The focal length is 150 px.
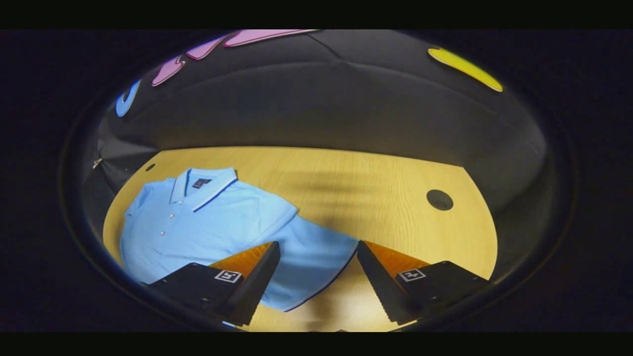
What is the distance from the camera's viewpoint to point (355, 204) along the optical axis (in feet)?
0.77

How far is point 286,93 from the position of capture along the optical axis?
0.21 meters

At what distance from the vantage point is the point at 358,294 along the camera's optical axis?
0.432ft

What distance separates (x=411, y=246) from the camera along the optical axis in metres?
0.17

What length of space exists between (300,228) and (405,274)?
0.517ft

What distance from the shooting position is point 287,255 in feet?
0.56

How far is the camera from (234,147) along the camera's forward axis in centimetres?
36.7

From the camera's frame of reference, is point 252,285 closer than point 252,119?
Yes

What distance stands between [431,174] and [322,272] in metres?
0.36

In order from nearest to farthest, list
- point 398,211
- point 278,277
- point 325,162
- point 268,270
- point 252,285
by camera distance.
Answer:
point 252,285 < point 268,270 < point 278,277 < point 398,211 < point 325,162

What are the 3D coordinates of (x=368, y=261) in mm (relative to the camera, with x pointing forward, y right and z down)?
(113, 46, 72)

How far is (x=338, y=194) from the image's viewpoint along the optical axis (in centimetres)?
24.9

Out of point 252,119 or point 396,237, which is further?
point 252,119

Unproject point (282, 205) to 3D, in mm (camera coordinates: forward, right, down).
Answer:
(220, -51, 26)

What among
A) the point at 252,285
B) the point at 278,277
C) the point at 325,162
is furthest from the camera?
the point at 325,162

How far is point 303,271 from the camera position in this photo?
6.15 inches

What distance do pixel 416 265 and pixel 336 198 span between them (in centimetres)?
18.1

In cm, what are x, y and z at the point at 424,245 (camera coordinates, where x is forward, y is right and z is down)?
(17.1, 17.1, 10.2)

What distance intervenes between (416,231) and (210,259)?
0.32 m

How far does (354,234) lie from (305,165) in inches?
7.13

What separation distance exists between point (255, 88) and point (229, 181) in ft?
0.69

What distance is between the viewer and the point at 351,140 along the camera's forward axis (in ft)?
1.04
